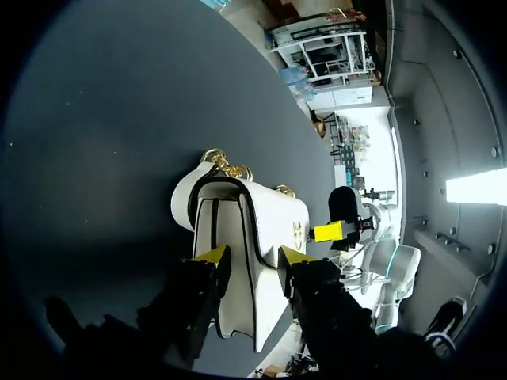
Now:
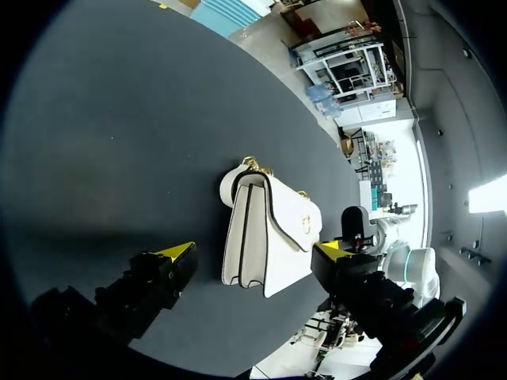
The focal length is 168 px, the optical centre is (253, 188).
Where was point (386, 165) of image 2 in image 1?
[359, 150]
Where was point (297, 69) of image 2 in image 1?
[271, 51]
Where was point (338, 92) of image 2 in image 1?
[313, 75]
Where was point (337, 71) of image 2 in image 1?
[314, 55]
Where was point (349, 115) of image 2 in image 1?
[323, 99]
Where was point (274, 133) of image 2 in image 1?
[248, 111]
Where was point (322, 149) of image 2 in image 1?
[301, 132]
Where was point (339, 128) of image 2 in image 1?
[311, 111]
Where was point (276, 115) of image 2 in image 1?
[251, 89]
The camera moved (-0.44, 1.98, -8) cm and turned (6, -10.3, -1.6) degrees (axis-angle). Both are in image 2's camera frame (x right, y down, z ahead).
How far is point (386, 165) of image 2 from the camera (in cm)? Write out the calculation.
Match in image 1: (359, 150)
Lens distortion: too large to triangulate
Estimated depth ~ 396.9 cm
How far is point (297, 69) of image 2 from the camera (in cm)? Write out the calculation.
Match in image 1: (271, 51)
Lens distortion: too large to triangulate
Estimated depth ~ 259.2 cm
